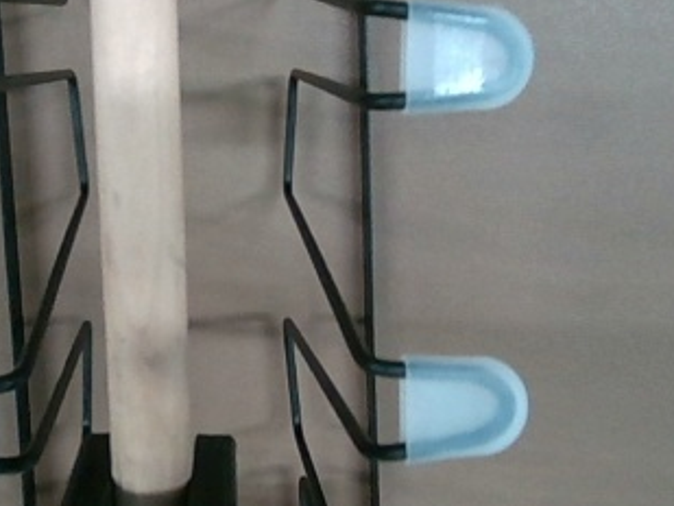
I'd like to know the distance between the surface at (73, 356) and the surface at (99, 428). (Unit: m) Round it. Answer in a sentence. The straight-line distance between the surface at (73, 356) and the surface at (99, 428) is 0.03 meters.
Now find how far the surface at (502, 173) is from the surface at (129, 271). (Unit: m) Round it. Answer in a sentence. Between the surface at (129, 271) and the surface at (502, 173), the distance is 0.21 meters.
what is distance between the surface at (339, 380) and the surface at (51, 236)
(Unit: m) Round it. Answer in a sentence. As the crow flies, the surface at (339, 380) to the surface at (51, 236) is 0.12 meters.
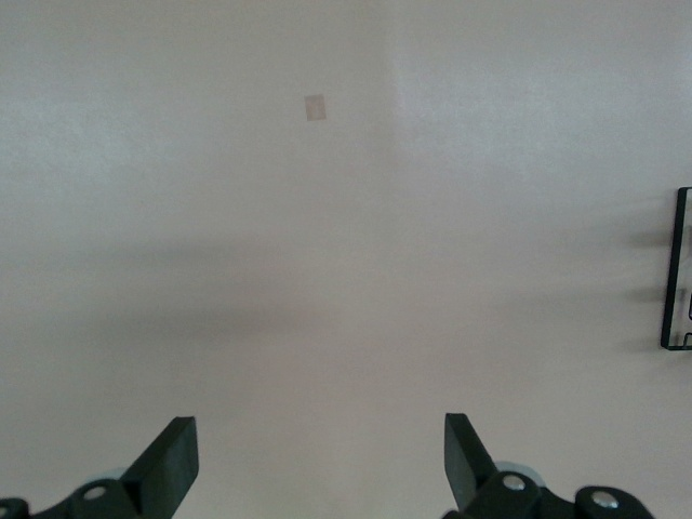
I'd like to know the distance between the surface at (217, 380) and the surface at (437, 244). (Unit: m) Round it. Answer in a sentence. The straight-line distance between the surface at (217, 380) and the surface at (437, 244) is 0.36 meters.
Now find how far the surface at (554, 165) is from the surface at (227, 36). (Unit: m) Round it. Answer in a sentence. Between the surface at (227, 36) and the surface at (554, 165), the distance is 0.44 meters.
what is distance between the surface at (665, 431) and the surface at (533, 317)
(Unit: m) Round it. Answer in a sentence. As the crow flies, the surface at (665, 431) to the surface at (533, 317) is 0.28 meters.
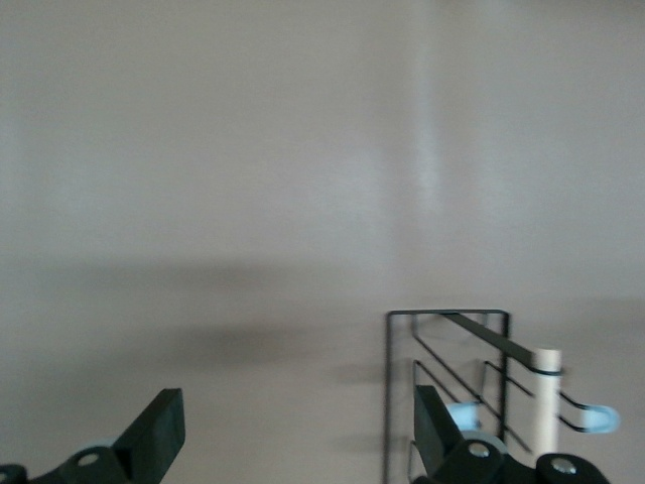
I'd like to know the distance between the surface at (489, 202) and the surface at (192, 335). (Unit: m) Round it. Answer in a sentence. The straight-line distance between the surface at (489, 202) and the surface at (192, 335) is 0.34 meters.
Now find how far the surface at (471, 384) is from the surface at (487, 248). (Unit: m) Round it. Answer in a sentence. Between the surface at (487, 248) and the surface at (471, 384), the distance is 0.15 meters.
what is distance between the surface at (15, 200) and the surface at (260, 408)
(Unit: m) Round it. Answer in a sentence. As the crow flies, the surface at (15, 200) to the surface at (260, 408) is 0.33 meters.
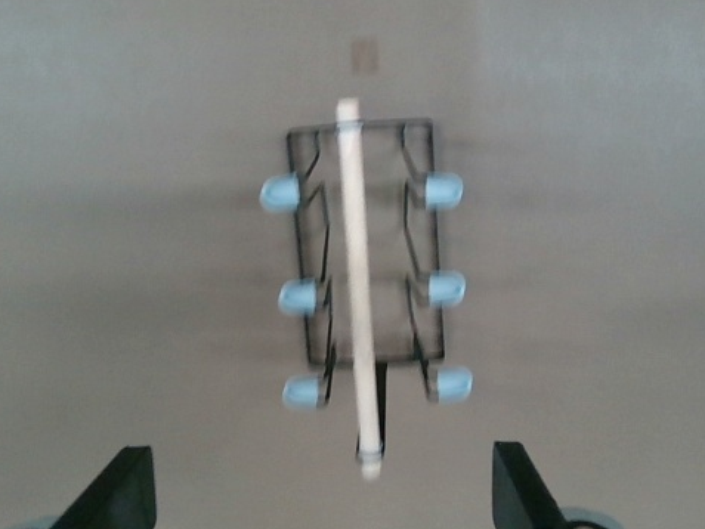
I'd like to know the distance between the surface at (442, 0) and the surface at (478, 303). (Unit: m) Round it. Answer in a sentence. The straight-line distance between the surface at (442, 0) and the surface at (478, 303) is 0.27 meters.
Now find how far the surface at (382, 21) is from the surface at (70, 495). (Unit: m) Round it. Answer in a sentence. Between the surface at (70, 495) and the surface at (382, 21), the distance is 0.57 meters.
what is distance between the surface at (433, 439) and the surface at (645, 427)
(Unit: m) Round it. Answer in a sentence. As the crow flies, the surface at (433, 439) to the surface at (645, 427) is 0.21 meters.
